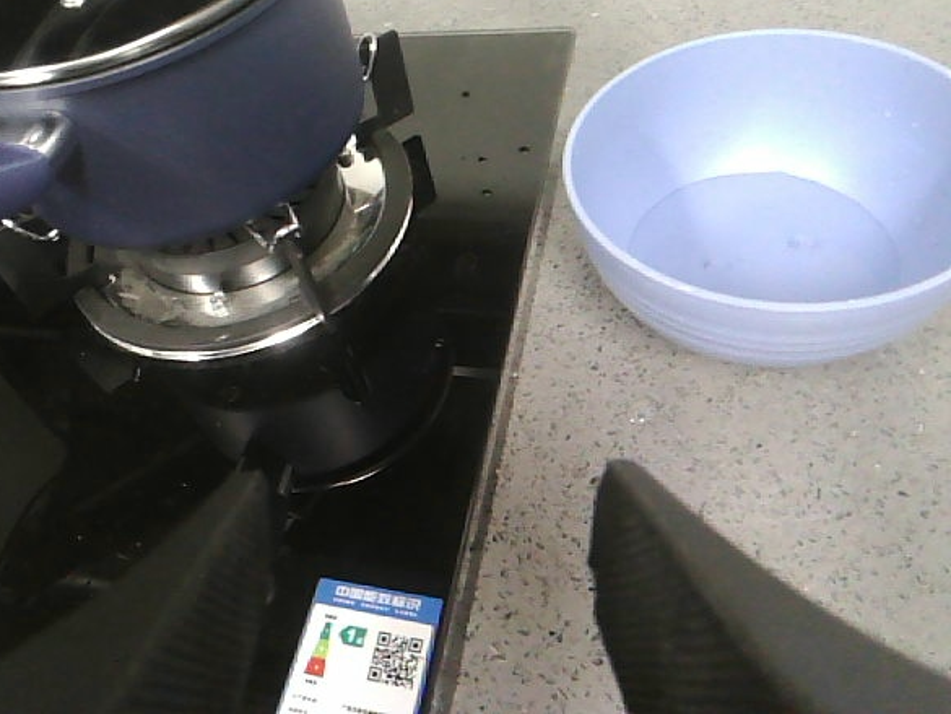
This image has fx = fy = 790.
How deep is the light blue bowl at (758, 176) relative to the fingertips, in the gripper's pointing direction (millimetres)? Say it as you would aloud.
two hundred forty-nine millimetres
Along the line the hand is pointing, how far ahead of the fingertips does the pot at (155, 88) lie (millimetres)? Say it as you would aloud.
one hundred seventy-seven millimetres
The pot at (155, 88): does the gripper go up or down in its camera picture to point straight at it?
up
lateral/vertical alignment correction for the light blue bowl at (758, 176)
(Unit: millimetres) Say it as you would aloud.
right: one hundred forty-four millimetres, then up: one millimetre
Check whether the pot at (155, 88) lies right of the TCP. Reply YES or NO.
NO
